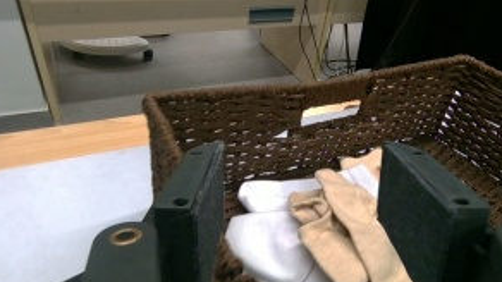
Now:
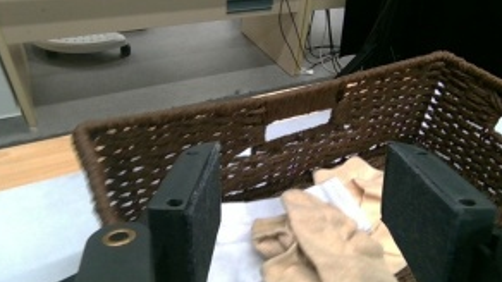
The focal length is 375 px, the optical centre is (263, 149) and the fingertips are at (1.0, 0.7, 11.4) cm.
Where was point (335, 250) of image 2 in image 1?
[365, 220]
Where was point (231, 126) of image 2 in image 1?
[272, 108]
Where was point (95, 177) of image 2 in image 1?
[166, 134]
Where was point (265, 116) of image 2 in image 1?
[303, 101]
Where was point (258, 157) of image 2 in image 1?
[294, 139]
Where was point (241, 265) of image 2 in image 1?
[279, 230]
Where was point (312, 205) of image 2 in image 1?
[343, 183]
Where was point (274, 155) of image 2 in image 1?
[307, 139]
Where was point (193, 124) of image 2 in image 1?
[241, 103]
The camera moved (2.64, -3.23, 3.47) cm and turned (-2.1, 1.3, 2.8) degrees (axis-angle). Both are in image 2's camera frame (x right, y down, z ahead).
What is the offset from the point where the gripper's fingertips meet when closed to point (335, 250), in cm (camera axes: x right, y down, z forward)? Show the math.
Match in image 1: (365, 220)
Lens distortion: small
Without the rotation = (365, 220) rotated by (2.1, -1.3, -2.8) degrees = (358, 201)
Shift in y = 201 − 250 = -49 px
Pixels from centre = 201 − 149 = 52 px
Depth = (focal length × move down − pixels from centre × move ahead) ÷ shift = (375 × (-3.23) − 52 × 3.47) ÷ (-49) = (-1211.25 − 180.44) ÷ (-49) = -1391.69 ÷ (-49) = 28.4 cm
Right of the camera = (x − centre x) × depth ÷ focal length = (335 − 263) × 28.4 ÷ 375 = 5.5 cm
Down from the camera = (y − centre y) × depth ÷ focal length = (250 − 149) × 28.4 ÷ 375 = 7.6 cm
From the fingertips = (right, down, depth) − fingertips = (5.5, 7.6, 28.4) − (1.0, 0.7, 11.4) = (4.5, 6.9, 17.0) cm
If I closed now, would that point be between the fingertips? no
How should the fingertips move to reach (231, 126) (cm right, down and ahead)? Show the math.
Match in image 1: (272, 108)
Lens distortion: small
Without the rotation = (272, 108) rotated by (2.1, -1.3, -2.8) degrees = (261, 94)
Shift in y = 94 − 126 = -32 px
Pixels from centre = 94 − 149 = -55 px
Depth = (focal length × move down − pixels from centre × move ahead) ÷ shift = (375 × (-3.23) − (-55) × 3.47) ÷ (-32) = (-1211.25 − (-190.85)) ÷ (-32) = -1020.4 ÷ (-32) = 31.9 cm
Right of the camera = (x − centre x) × depth ÷ focal length = (231 − 263) × 31.9 ÷ 375 = -2.7 cm
Down from the camera = (y − centre y) × depth ÷ focal length = (126 − 149) × 31.9 ÷ 375 = -2.0 cm
From the fingertips = (right, down, depth) − fingertips = (-2.7, -2.0, 31.9) − (1.0, 0.7, 11.4) = (-3.7, -2.7, 20.5) cm
If I closed now, would that point be between the fingertips? no
